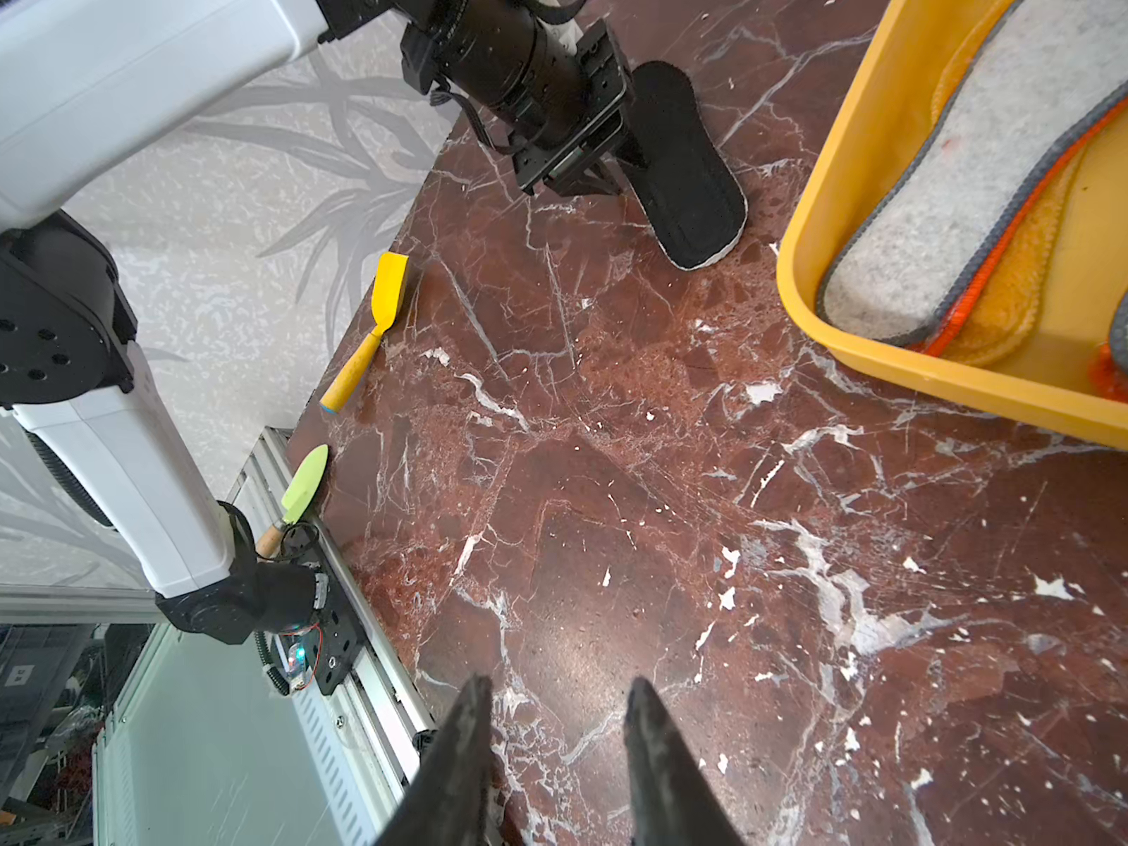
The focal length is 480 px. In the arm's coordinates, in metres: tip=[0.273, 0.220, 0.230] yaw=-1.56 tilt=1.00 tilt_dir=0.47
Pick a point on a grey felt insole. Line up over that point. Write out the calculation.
Grey felt insole: pixel (1069, 54)
Going straight down, the gripper lands at: (784, 660)
Error right in the picture ~ 0.182 m
Error up in the picture ~ 0.262 m
Picture right, in the arm's axes = (cos(yaw), sin(yaw)) = (cos(-1.56), sin(-1.56)) = (0.011, -1.000)
Picture up, in the arm's axes = (-sin(yaw), cos(yaw)) = (1.000, 0.011)
Move = error right * picture right + error up * picture up = 0.182 * (0.011, -1.000) + 0.262 * (1.000, 0.011) = (0.264, -0.179) m
New position = tip + move = (0.273, 0.220) + (0.264, -0.179) = (0.537, 0.041) m
Length of the move = sqrt(0.264**2 + (-0.179)**2) = 0.319 m
Lined up before moving (within 0.02 m)? 0.319 >= 0.02, so no
